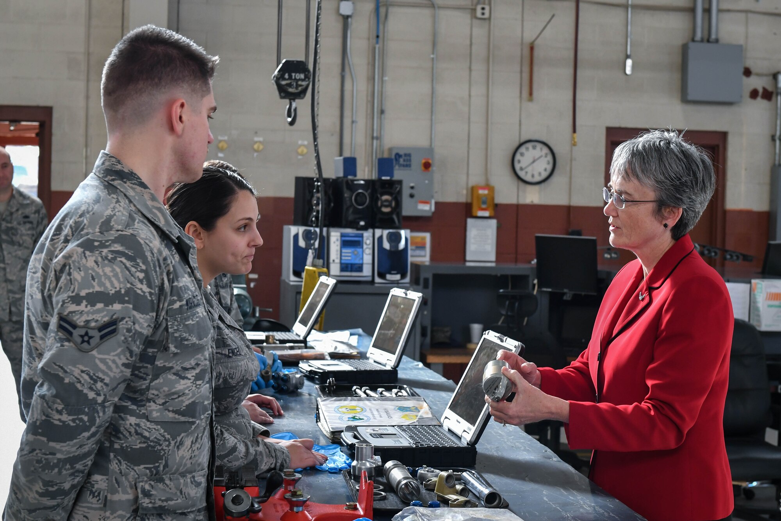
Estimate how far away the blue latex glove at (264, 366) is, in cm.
241.8
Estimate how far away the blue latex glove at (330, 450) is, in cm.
170.3
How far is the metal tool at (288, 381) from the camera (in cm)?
238.9
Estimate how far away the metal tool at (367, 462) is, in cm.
153.6
